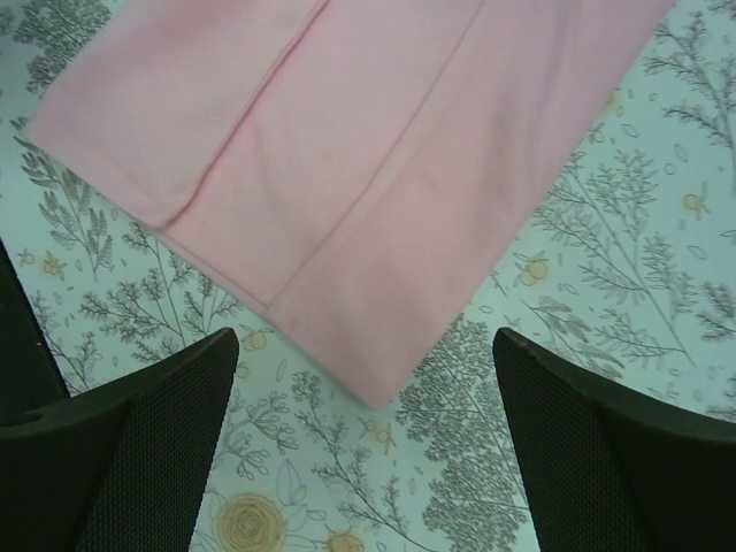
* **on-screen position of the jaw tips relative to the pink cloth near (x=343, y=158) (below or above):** below
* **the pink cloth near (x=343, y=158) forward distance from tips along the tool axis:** 14.3cm
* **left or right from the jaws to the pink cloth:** left
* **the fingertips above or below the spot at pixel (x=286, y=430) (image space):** above
